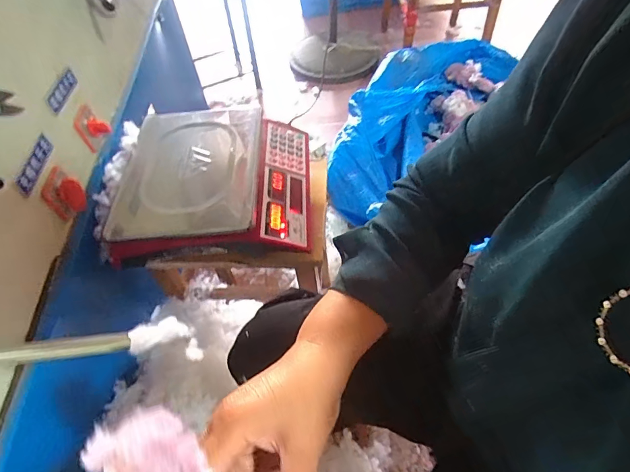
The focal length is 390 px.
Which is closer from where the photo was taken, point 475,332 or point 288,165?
point 475,332

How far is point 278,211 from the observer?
25.49 inches

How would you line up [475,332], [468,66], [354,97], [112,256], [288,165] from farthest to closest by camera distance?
1. [468,66]
2. [354,97]
3. [288,165]
4. [112,256]
5. [475,332]

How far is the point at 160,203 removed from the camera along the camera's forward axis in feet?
2.005

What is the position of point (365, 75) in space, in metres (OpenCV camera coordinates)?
(0.227, -0.716, 1.733)

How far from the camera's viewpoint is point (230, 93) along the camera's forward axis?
1.668 metres

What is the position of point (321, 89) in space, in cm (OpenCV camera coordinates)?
(2.7, -62.1, 164.4)

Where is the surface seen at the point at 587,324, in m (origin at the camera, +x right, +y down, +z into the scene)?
(0.131, 0.042, 0.183)

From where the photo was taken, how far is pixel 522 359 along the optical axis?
0.713ft

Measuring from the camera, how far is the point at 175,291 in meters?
0.814

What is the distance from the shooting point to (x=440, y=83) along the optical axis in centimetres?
154.9

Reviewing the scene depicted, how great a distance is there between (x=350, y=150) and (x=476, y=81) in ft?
2.390

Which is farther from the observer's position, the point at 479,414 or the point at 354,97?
the point at 354,97

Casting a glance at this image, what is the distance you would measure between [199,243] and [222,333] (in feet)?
0.734

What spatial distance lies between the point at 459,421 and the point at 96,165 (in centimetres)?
64.7

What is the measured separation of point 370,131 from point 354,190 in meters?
0.310

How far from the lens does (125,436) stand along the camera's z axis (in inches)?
7.14

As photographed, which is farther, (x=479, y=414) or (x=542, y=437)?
(x=479, y=414)

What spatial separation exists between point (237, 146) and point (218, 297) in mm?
319

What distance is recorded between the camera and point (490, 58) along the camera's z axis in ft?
5.234

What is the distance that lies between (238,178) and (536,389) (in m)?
0.543

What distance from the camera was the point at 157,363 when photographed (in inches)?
25.94

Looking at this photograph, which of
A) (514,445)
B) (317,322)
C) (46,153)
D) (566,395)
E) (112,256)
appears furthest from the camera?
(112,256)
